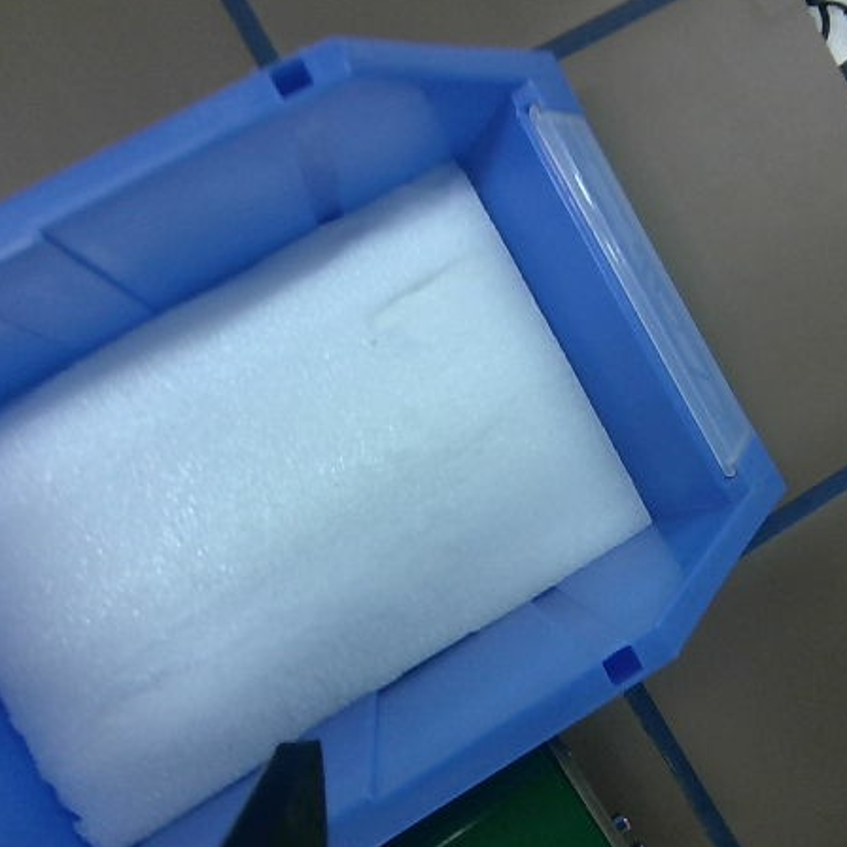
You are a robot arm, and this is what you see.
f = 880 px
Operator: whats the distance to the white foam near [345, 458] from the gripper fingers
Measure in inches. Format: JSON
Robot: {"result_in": 8.5}
